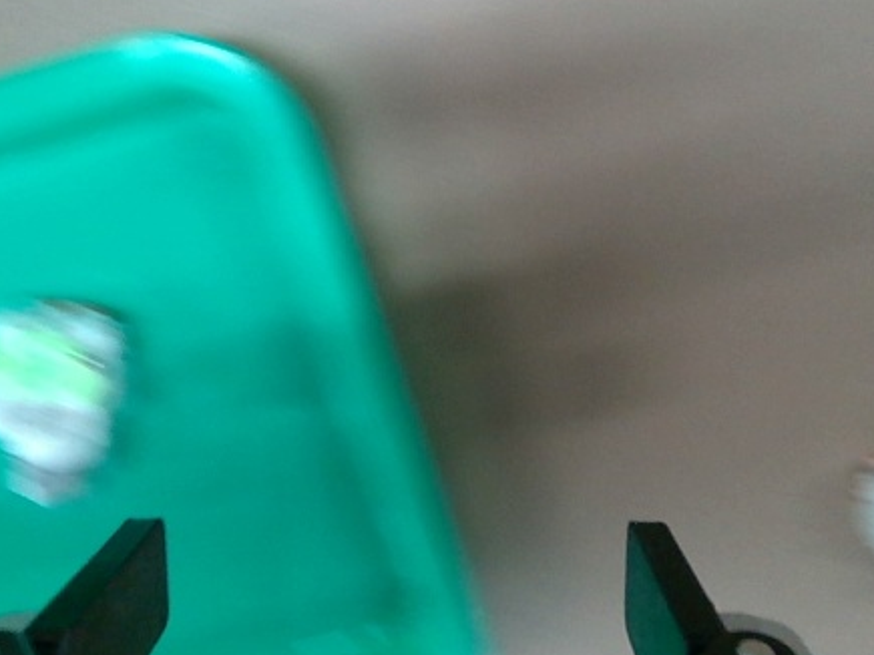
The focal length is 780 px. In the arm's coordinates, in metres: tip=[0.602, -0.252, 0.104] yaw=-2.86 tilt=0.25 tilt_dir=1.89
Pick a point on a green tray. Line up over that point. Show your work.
Green tray: at (145, 175)
Where the gripper would land: (414, 309)
Gap right in the picture ≈ -0.087 m
Gap up in the picture ≈ 0.051 m
Picture right, in the arm's axes = (cos(yaw), sin(yaw)) = (cos(-2.86), sin(-2.86)) = (-0.961, -0.278)
Picture up, in the arm's axes = (-sin(yaw), cos(yaw)) = (0.278, -0.961)
Move = gap right · picture right + gap up · picture up = -0.087 · (-0.961, -0.278) + 0.051 · (0.278, -0.961) = (0.098, -0.025) m
New position = tip + move = (0.602, -0.252) + (0.098, -0.025) = (0.700, -0.277) m
Length of the move = √(0.098² + (-0.025)²) = 0.101 m
Lined up already (within 0.02 m)? 0.101 ≥ 0.02, so no
